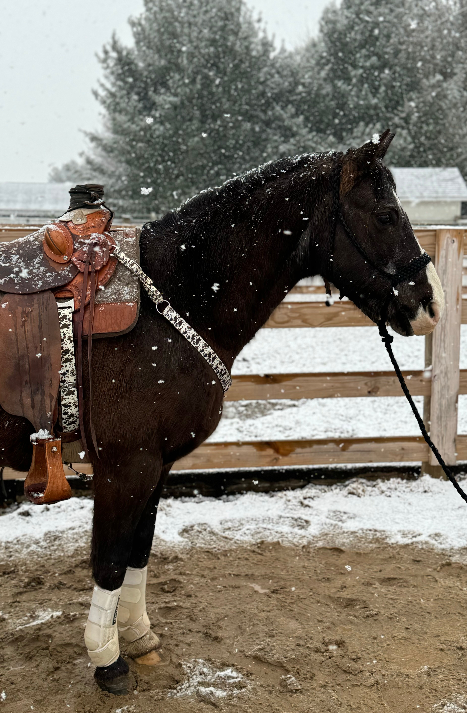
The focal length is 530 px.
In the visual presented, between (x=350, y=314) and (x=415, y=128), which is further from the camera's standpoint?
(x=415, y=128)

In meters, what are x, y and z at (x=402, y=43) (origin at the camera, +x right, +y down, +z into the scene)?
(9.22, -17.09, 28.73)

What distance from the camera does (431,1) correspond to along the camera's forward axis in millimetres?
32312

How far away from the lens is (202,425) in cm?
203

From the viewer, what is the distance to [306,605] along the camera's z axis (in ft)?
8.87

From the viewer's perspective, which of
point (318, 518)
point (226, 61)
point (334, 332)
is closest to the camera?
point (318, 518)

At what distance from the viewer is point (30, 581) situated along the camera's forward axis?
2.96 meters

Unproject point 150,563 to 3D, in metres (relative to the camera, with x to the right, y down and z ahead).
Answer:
(-0.50, 1.24, 3.16)

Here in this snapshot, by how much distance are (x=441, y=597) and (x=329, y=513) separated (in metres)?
1.03

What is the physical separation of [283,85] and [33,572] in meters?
29.4

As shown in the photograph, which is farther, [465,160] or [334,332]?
[465,160]

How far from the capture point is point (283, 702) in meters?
2.05

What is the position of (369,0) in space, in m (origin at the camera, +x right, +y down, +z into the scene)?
(7.42, -19.45, 28.77)

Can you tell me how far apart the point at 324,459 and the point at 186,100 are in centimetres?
2510

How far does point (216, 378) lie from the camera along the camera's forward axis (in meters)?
2.03

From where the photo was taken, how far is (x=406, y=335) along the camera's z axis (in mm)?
1970

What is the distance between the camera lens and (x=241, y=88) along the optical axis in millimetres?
26391

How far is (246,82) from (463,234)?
86.2 feet

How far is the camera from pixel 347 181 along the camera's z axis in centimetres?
191

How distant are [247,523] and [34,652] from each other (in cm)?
158

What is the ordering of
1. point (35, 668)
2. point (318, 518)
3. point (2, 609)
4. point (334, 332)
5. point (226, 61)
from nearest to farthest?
point (35, 668) → point (2, 609) → point (318, 518) → point (334, 332) → point (226, 61)

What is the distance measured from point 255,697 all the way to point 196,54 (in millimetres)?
29018

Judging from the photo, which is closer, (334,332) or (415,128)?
(334,332)
